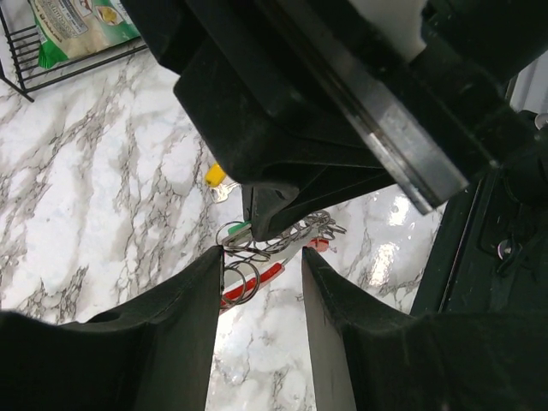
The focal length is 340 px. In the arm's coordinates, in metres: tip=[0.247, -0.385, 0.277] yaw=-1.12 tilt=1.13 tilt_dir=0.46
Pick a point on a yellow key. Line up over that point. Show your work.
Yellow key: pixel (216, 179)
Spot straight below the gripper: (262, 251)
Gap right in the image ~ -0.073 m
Gap up in the image ~ 0.123 m
Image right, in the arm's axes = (cos(yaw), sin(yaw)) = (cos(-1.12), sin(-1.12)) = (0.436, -0.900)
Image up, in the arm's axes = (-sin(yaw), cos(yaw)) = (0.900, 0.436)
Move = gap right * image right + gap up * image up = -0.073 * (0.436, -0.900) + 0.123 * (0.900, 0.436) = (0.079, 0.119) m
New position = tip + move = (0.247, -0.385) + (0.079, 0.119) = (0.326, -0.266) m
Length of the move = sqrt(0.079**2 + 0.119**2) = 0.143 m
Lined up to begin with (within 0.02 m)? 0.143 >= 0.02, so no
